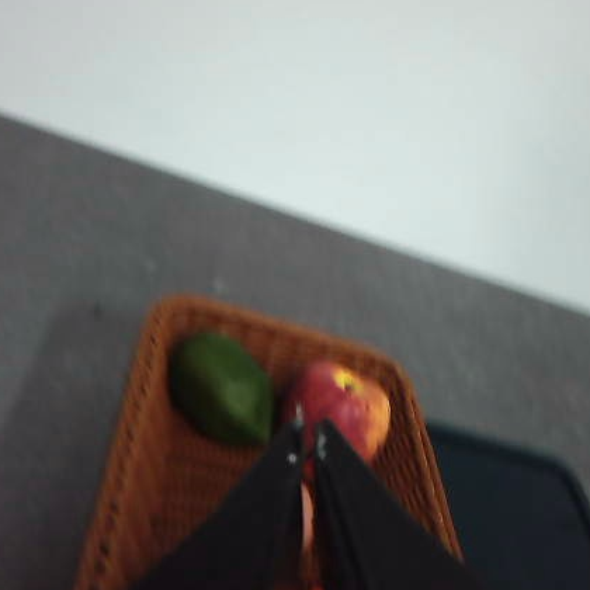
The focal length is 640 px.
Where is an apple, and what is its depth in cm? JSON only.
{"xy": [332, 392], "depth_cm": 39.6}
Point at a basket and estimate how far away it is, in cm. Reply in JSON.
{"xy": [166, 478], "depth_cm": 38.3}
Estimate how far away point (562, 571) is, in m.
0.466
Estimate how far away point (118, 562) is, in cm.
28.1
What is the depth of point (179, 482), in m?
0.384
